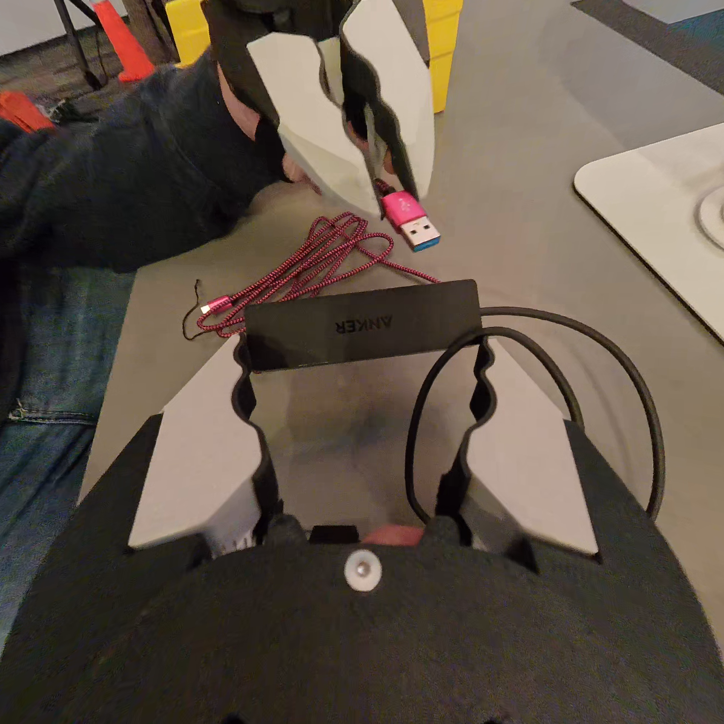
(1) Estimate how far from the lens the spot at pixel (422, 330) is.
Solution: 13.8 cm
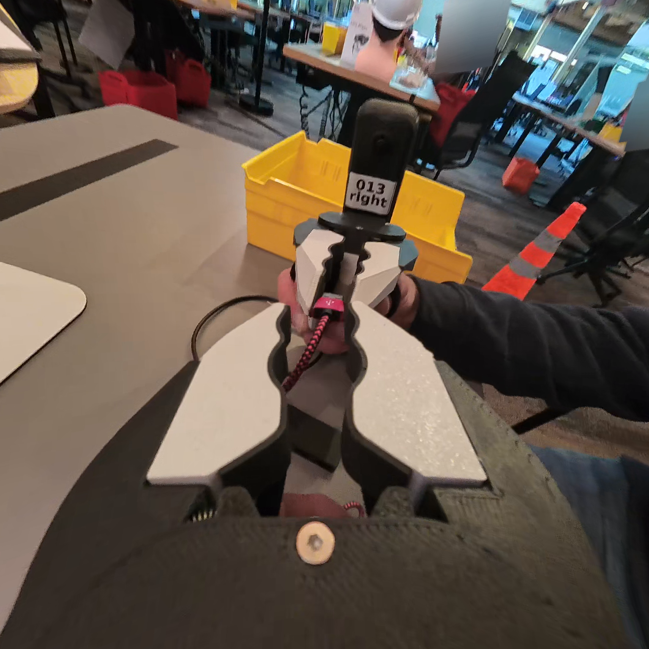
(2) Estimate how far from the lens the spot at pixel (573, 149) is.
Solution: 504.1 cm
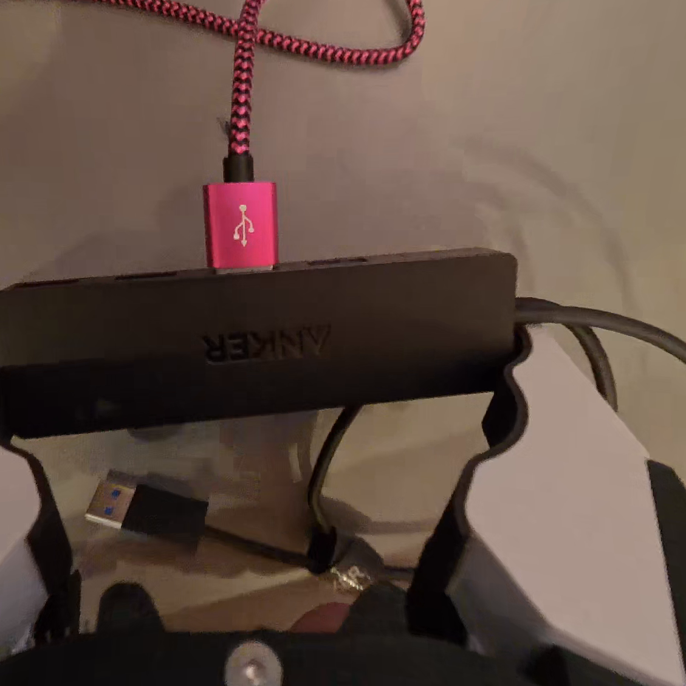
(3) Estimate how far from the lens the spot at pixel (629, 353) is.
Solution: 17.6 cm
